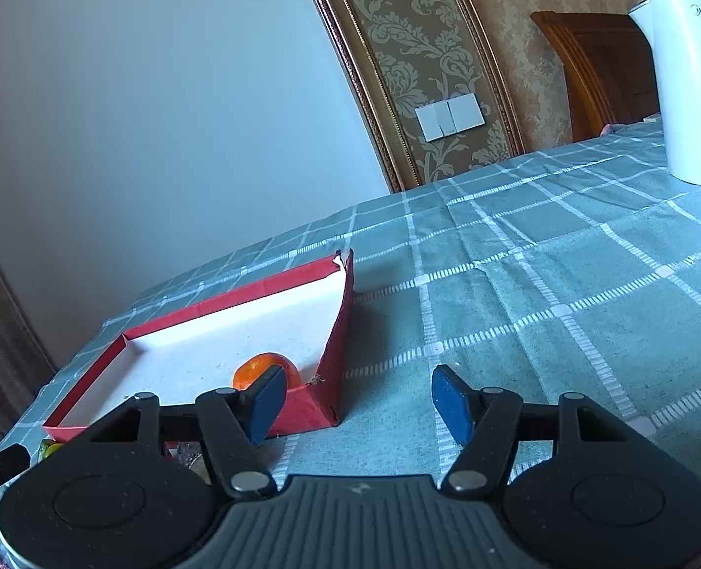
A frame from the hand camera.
Give me the depth of the point at (518, 385). Round it.
Answer:
7 in
Who's farther from the camera here, the point at (298, 448) or the point at (69, 164)?
Answer:
the point at (69, 164)
closer one? the point at (565, 153) / the point at (229, 118)
Answer:
the point at (565, 153)
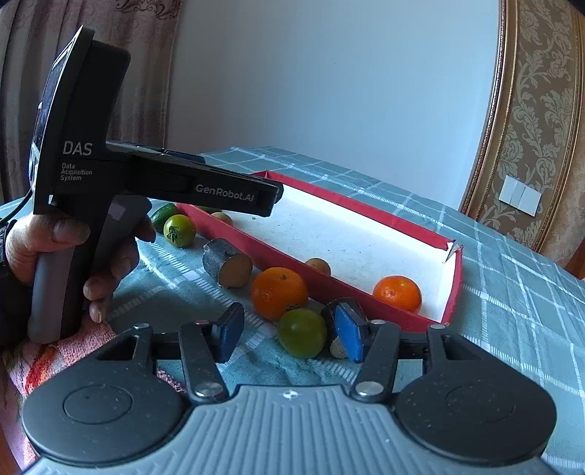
Give me the depth of the point at (357, 253). Round it.
Answer:
13 in
Who's farther from the camera here, the point at (431, 258) or the point at (438, 121)?
Answer:
the point at (438, 121)
closer one? the point at (352, 293) / the point at (124, 242)
Answer:
the point at (124, 242)
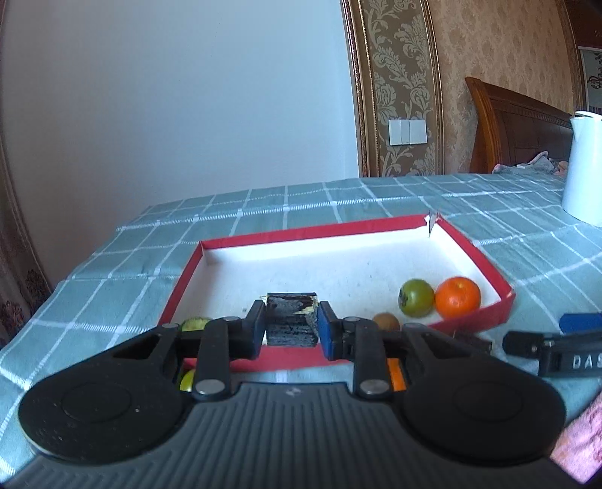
Give me the depth of the point at (327, 217). Round it.
Answer:
19 in
Who's farther from the camera here, the point at (187, 310) or the point at (459, 286)?
Answer:
the point at (187, 310)
closer one? the point at (149, 232) / the point at (227, 310)
Answer:
the point at (227, 310)
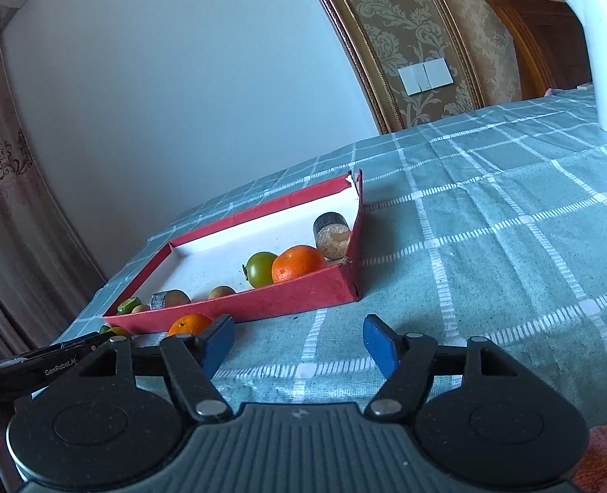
Give me the depth of the point at (79, 61). Round it.
Answer:
28 in
Who's farther from the camera here, the point at (492, 336) or the point at (163, 141)?
Answer:
the point at (163, 141)
closer one? the point at (133, 134) / the point at (191, 10)
Answer:
the point at (191, 10)
